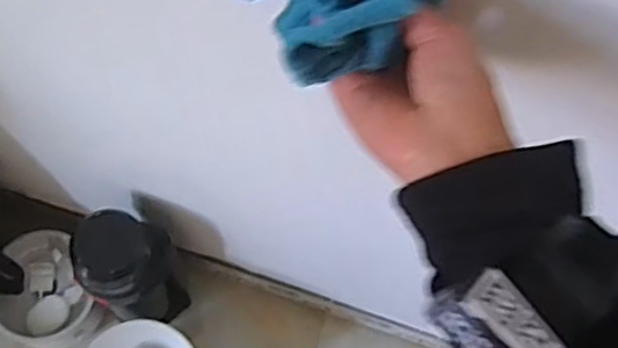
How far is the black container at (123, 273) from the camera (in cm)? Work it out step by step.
Edges: (79, 222), (189, 304)
Physical span ≈ 20.4 cm
Span in pixels = √((189 − 79)² + (304 − 222)²) = 137 px
Focal length ≈ 730 px
Depth = focal length × physical span / span in pixels = 730 × 20.4 / 137 = 108.7 cm
